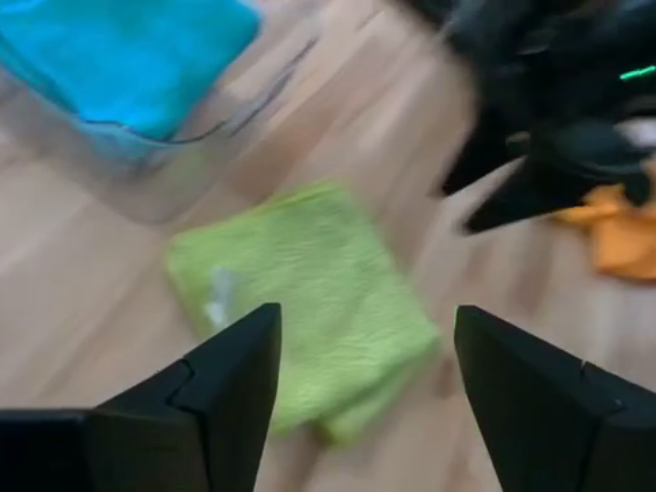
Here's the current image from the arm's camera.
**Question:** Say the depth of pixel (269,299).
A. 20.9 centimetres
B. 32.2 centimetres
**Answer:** B. 32.2 centimetres

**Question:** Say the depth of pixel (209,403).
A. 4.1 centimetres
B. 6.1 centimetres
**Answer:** B. 6.1 centimetres

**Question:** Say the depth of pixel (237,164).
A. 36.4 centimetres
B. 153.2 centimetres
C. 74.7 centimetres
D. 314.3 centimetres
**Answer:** A. 36.4 centimetres

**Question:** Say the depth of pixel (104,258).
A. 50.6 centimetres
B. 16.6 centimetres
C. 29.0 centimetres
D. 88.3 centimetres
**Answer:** C. 29.0 centimetres

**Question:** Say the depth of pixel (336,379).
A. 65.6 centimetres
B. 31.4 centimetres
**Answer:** B. 31.4 centimetres

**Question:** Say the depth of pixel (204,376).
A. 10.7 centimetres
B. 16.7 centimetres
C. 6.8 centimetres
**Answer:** C. 6.8 centimetres

